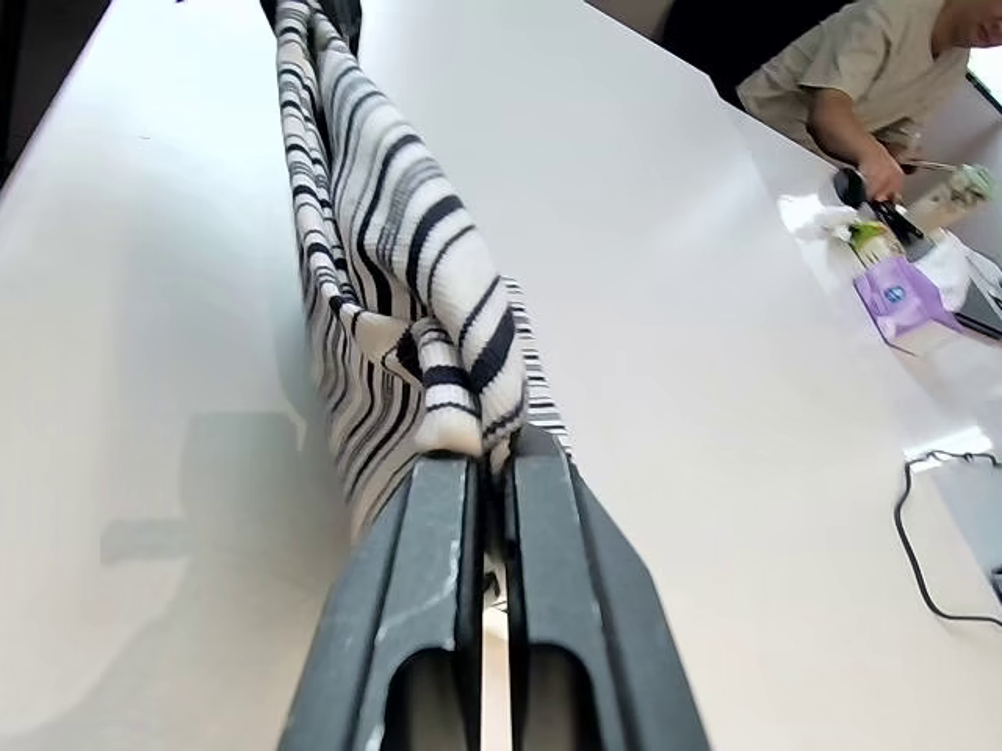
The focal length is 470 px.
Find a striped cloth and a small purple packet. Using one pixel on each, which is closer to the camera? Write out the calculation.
Striped cloth: at (426, 360), depth ≈ 8.6 cm
Small purple packet: at (902, 301), depth ≈ 67.4 cm
Compare the depths: 8.6 < 67.4
Closer to the camera: striped cloth
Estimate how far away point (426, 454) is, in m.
0.08
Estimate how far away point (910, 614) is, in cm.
39.2
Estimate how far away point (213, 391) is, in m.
0.23
